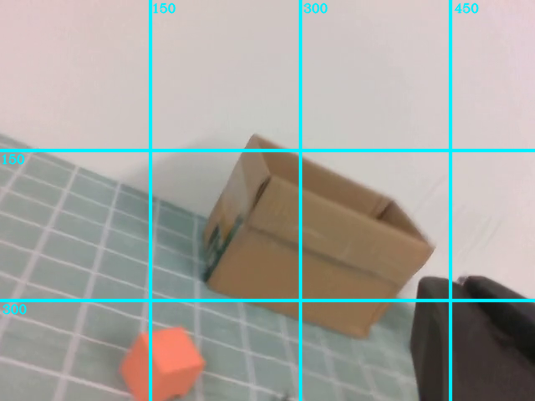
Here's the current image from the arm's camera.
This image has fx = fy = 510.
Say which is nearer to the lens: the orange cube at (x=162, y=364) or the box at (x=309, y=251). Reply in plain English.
Of the orange cube at (x=162, y=364) and the box at (x=309, y=251), nearest the camera position is the orange cube.

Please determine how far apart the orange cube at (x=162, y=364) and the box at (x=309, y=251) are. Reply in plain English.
The estimated distance from the box at (x=309, y=251) to the orange cube at (x=162, y=364) is 205mm.

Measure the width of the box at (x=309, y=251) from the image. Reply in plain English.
The box at (x=309, y=251) measures 219mm across.

